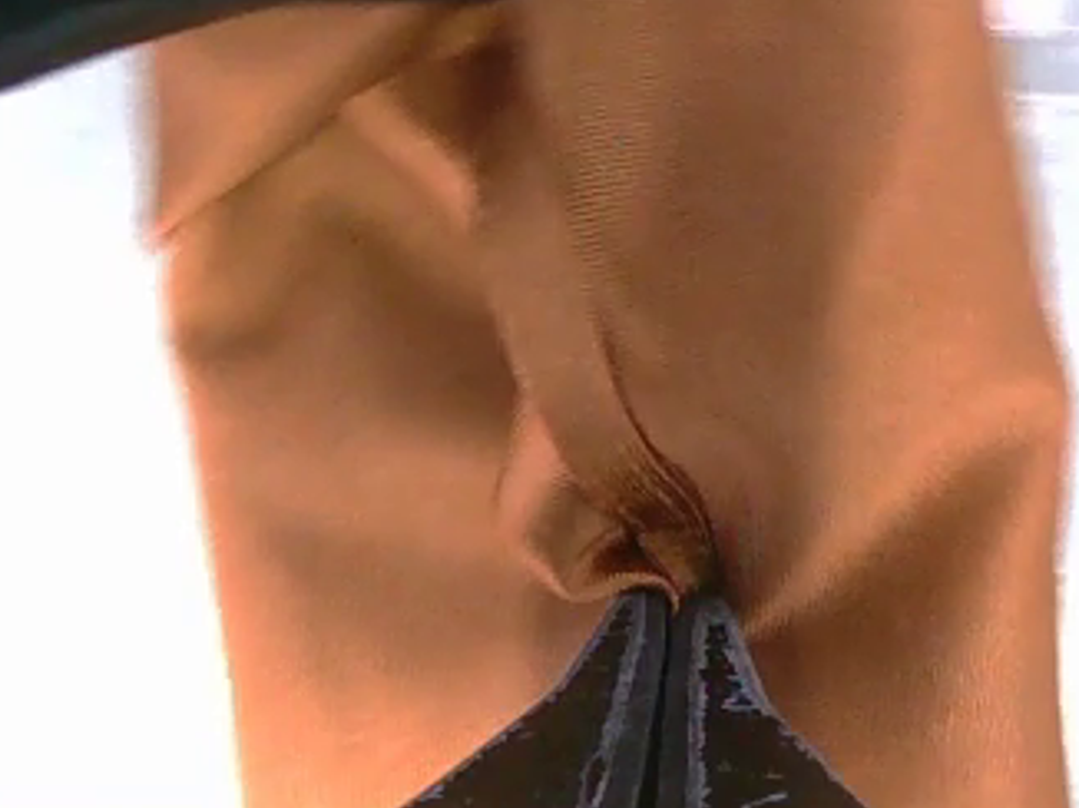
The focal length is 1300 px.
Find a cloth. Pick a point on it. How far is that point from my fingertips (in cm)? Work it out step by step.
Where the fingertips would meet: at (682, 629), depth ≈ 14.9 cm
Cloth: at (600, 283), depth ≈ 14.2 cm
Ahead = object depth - fingertip depth = 14.2 - 14.9 = -0.7 cm
Right of the fingertips ≈ -0.9 cm
Down from the fingertips ≈ -3.9 cm
Distance = √(ahead² + right² + down²) = √((-0.7)² + (-0.9)² + (-3.9)²) = 4.1 cm
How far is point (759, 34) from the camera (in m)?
0.135
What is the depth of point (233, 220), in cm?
14.7
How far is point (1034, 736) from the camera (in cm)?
16.2
